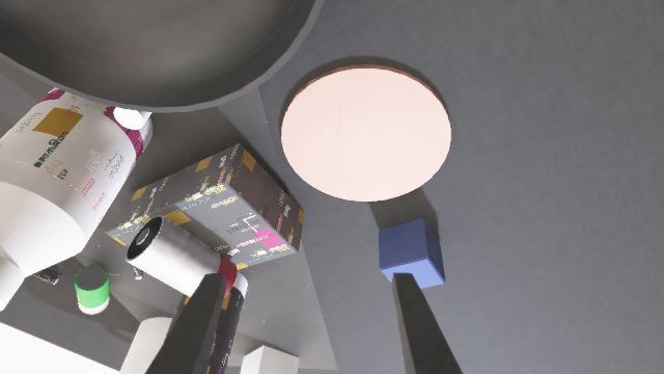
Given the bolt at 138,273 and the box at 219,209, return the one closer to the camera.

The box

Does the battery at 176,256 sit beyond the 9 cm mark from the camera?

Yes

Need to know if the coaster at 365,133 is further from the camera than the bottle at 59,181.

Yes

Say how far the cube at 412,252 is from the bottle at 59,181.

20.5 cm

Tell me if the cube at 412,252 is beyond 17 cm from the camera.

Yes

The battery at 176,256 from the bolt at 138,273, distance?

15.8 cm

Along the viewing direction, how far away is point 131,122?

21.2 cm

